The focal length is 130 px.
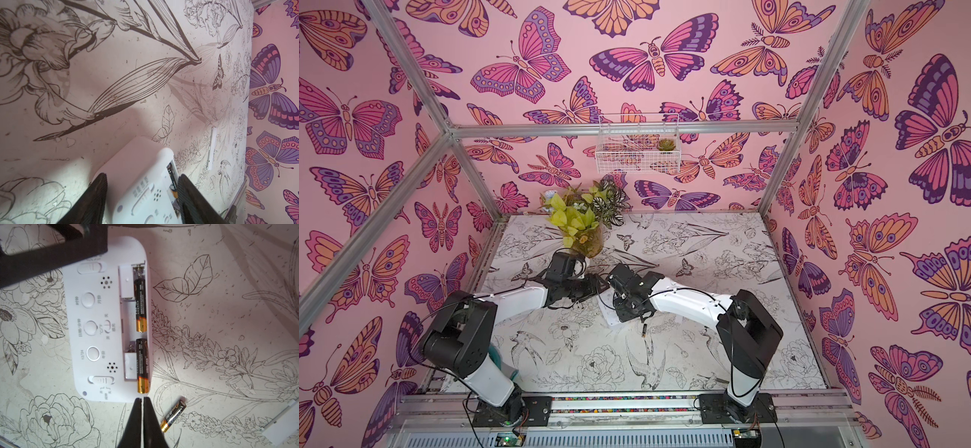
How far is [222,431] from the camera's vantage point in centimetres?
16.8

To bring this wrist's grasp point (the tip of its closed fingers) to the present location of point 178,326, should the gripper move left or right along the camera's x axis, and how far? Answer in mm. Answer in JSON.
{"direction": "right", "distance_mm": 39}

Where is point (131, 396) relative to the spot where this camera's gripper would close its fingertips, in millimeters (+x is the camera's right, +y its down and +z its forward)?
(-12, 4, 22)

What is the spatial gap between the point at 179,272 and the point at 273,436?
21.3 cm

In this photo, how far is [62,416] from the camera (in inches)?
7.14

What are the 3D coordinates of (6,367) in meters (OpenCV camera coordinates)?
(-0.215, 0.044, 0.176)

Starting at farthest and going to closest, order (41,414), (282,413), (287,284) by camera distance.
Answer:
(41,414) → (282,413) → (287,284)

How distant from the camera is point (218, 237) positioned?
136mm

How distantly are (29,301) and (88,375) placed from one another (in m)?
0.135

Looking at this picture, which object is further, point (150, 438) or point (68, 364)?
point (68, 364)

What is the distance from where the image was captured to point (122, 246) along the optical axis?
99 millimetres

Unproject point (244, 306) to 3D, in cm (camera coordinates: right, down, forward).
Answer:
(10.4, -3.1, 14.5)

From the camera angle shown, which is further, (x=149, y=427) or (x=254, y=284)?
(x=254, y=284)

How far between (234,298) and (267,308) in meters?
0.036

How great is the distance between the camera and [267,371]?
6.06 inches

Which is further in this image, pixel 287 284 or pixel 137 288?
pixel 287 284

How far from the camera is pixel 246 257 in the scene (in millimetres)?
138

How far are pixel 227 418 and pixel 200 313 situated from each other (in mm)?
127

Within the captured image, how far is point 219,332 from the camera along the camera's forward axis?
0.150 meters

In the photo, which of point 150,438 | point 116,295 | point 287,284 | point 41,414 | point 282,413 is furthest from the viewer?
point 41,414

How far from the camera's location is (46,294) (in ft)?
0.511

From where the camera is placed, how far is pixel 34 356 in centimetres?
17.0

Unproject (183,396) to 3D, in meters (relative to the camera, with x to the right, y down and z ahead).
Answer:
(0.043, 0.072, 0.165)

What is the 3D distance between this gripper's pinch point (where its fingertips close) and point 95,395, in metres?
0.053

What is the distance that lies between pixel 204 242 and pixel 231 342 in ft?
0.353

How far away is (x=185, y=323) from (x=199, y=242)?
82 mm

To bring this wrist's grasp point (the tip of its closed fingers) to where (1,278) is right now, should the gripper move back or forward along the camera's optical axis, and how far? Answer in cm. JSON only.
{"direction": "back", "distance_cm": 5.0}
